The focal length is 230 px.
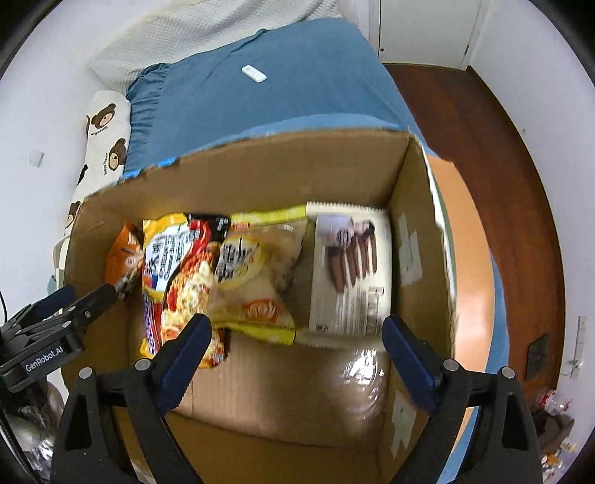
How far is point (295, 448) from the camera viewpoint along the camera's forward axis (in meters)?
0.156

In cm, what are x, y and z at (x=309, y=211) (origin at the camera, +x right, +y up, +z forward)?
(1.2, 3.3, 18.6)

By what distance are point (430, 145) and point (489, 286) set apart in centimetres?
109.1

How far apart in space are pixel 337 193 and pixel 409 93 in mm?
1353

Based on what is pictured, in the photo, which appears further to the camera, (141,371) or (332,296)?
(332,296)

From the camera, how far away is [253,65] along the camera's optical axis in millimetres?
700

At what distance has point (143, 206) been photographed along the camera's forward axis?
18.8 centimetres

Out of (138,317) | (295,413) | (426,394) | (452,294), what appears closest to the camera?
(426,394)

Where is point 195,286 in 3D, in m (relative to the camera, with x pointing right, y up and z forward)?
(-0.090, -0.031, 0.194)

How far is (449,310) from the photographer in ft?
0.279

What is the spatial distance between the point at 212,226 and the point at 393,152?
165 mm

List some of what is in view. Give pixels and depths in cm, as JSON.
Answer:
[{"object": "blue bed", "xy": [268, 97], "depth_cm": 66.2}, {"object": "white cookie bag", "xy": [351, 268], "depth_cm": 16.8}]

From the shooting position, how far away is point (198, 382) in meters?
0.205

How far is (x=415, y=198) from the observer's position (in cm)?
11.9

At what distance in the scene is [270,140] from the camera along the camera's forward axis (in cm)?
12.3

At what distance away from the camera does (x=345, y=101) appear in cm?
61.0

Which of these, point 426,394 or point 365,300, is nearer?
point 426,394

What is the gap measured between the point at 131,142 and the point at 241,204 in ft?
3.157
